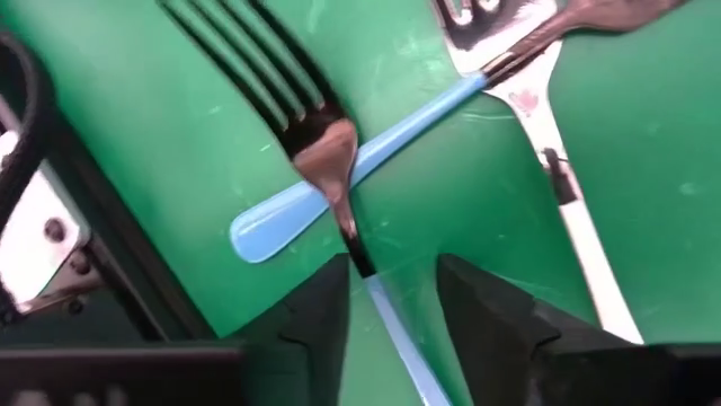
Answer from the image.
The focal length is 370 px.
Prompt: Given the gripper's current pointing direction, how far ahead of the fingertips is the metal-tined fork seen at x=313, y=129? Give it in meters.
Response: Around 0.011 m forward.

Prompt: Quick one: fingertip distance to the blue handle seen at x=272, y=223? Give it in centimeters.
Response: Looks like 4.3 cm.

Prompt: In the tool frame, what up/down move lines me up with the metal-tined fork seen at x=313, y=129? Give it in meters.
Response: It's 0.040 m up in the gripper's frame.

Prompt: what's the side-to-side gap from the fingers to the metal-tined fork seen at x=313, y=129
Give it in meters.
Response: My estimate is 0.025 m to the left.

